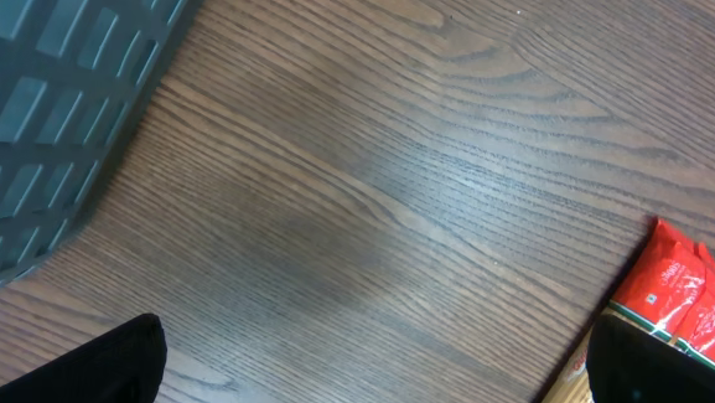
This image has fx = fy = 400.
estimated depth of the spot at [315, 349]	28.0 centimetres
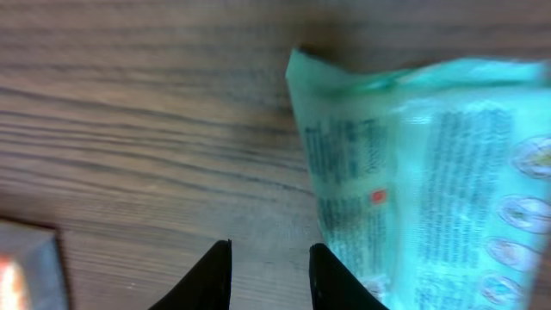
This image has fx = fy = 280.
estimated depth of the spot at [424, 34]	9.7 centimetres
